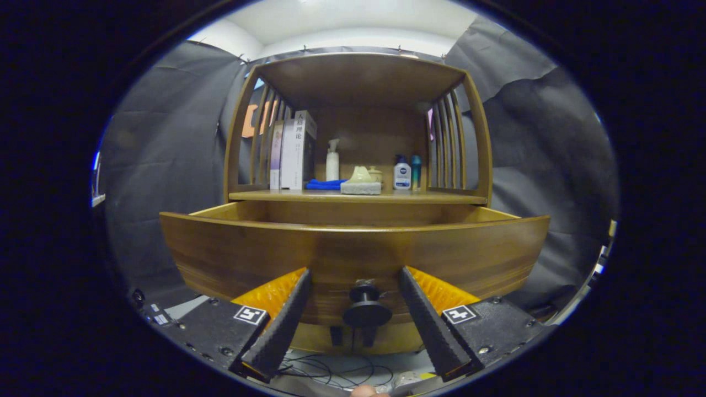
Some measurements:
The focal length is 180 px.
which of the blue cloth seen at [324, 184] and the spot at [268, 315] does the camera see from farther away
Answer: the blue cloth seen at [324, 184]
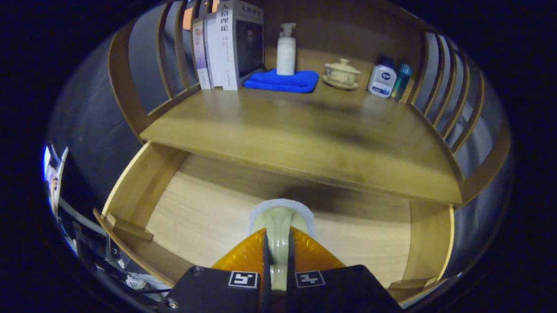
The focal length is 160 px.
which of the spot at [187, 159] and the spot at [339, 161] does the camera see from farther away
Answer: the spot at [187, 159]
